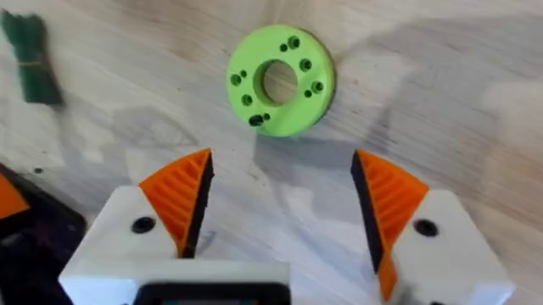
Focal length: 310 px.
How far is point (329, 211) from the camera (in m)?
0.28
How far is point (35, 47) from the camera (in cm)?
33.6
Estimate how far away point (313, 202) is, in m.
0.29
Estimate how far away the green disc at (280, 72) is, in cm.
24.5
